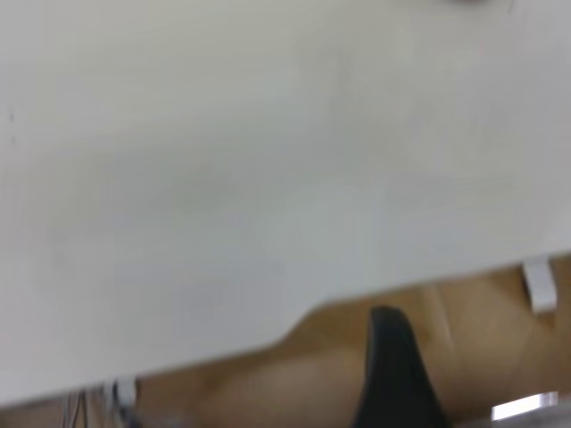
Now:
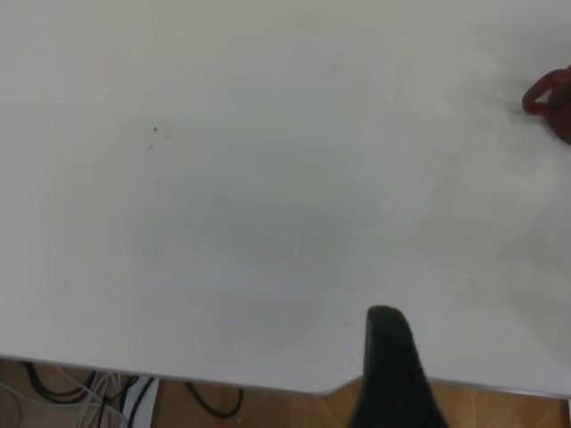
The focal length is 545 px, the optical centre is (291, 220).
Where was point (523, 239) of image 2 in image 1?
[428, 124]
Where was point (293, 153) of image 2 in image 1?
[173, 103]
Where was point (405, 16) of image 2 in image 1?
out of view
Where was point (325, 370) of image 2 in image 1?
[272, 318]
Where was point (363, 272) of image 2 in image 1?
[282, 208]
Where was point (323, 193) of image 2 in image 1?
[217, 138]
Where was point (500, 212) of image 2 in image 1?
[399, 103]
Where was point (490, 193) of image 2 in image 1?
[385, 87]
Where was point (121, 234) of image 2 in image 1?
[15, 249]
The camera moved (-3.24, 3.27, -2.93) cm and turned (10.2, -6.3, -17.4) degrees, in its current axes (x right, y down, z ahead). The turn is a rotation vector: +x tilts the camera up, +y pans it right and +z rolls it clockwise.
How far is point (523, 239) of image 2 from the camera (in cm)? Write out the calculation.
Match in image 1: (428, 124)
Lens distortion: small
Without the rotation = (428, 124) rotated by (-10.2, 6.3, 17.4) degrees = (500, 275)
Disparity in y = 275 - 239 = 36 px
Pixels from centre = 275 - 220 = 55 px
Depth = (focal length * move down - pixels from centre * move ahead) / disparity = (545 * 3.27 - 55 * (-2.93)) / 36 = (1782.15 - (-161.15)) / 36 = 1943.3 / 36 = 54.0 cm
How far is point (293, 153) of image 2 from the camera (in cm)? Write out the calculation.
Match in image 1: (173, 103)
Lens distortion: small
Without the rotation = (173, 103) rotated by (-10.2, 6.3, 17.4) degrees = (260, 182)
Disparity in x = 260 - 293 = -33 px
Pixels from centre = 260 - 291 = -31 px
Depth = (focal length * move right - pixels from centre * move ahead) / disparity = (545 * (-3.24) - (-31) * (-2.93)) / (-33) = (-1765.8 - 90.83) / (-33) = -1856.63 / (-33) = 56.3 cm
